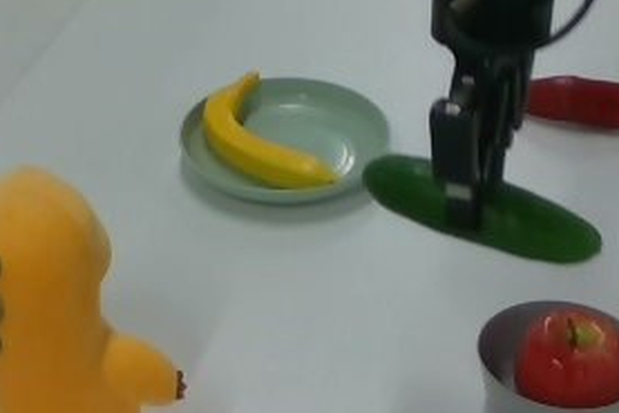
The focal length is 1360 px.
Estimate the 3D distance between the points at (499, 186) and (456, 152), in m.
0.101
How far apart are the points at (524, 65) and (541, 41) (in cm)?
8.2
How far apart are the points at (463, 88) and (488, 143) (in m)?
0.044
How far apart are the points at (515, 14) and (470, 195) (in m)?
0.125
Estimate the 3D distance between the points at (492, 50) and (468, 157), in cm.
6.8
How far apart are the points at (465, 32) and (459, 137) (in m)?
0.065
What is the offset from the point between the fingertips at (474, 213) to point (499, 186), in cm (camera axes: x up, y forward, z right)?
1.8, 0.7, 1.9
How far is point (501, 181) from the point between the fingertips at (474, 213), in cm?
2.9
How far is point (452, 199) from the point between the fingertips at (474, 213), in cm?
4.3
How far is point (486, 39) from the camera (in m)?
0.838
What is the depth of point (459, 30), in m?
0.845
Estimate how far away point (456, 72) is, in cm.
85.6
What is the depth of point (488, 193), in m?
0.945
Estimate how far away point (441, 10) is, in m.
0.854
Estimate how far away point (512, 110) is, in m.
0.902
